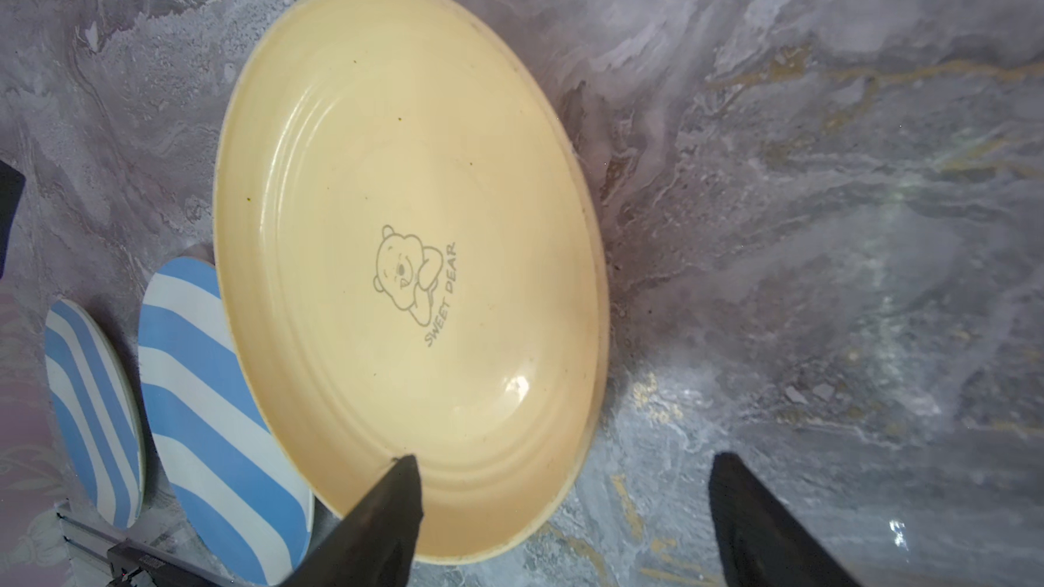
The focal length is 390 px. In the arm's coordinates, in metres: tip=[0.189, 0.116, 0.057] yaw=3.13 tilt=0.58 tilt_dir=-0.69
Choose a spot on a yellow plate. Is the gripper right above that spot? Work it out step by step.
Yellow plate: pixel (410, 250)
Spot straight below the gripper: (588, 437)
Offset right in the image: about -0.092 m
Offset up in the image: about 0.043 m
Image right, in the arm's axes = (cos(yaw), sin(yaw)) = (cos(3.13), sin(3.13)) = (-1.000, 0.012)
Image up, in the arm's axes = (-sin(yaw), cos(yaw)) = (-0.012, -1.000)
Move = offset right * image right + offset up * image up = -0.092 * (-1.000, 0.012) + 0.043 * (-0.012, -1.000) = (0.091, -0.044) m
New position = tip + move = (0.189, 0.116) + (0.091, -0.044) = (0.280, 0.072) m
Distance to move = sqrt(0.091^2 + (-0.044)^2) = 0.101 m
Lined up (within 0.02 m)? 0.101 >= 0.02, so no
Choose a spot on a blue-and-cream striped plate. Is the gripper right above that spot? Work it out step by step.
Blue-and-cream striped plate: pixel (247, 500)
Spot straight below the gripper: (588, 437)
Offset right in the image: about -0.256 m
Offset up in the image: about -0.121 m
Image right, in the arm's axes = (cos(yaw), sin(yaw)) = (cos(3.13), sin(3.13)) = (-1.000, 0.012)
Image up, in the arm's axes = (-sin(yaw), cos(yaw)) = (-0.012, -1.000)
Move = offset right * image right + offset up * image up = -0.256 * (-1.000, 0.012) + (-0.121) * (-0.012, -1.000) = (0.257, 0.118) m
New position = tip + move = (0.189, 0.116) + (0.257, 0.118) = (0.446, 0.234) m
Distance to move = sqrt(0.257^2 + 0.118^2) = 0.283 m
Lined up (within 0.02 m)? 0.283 >= 0.02, so no
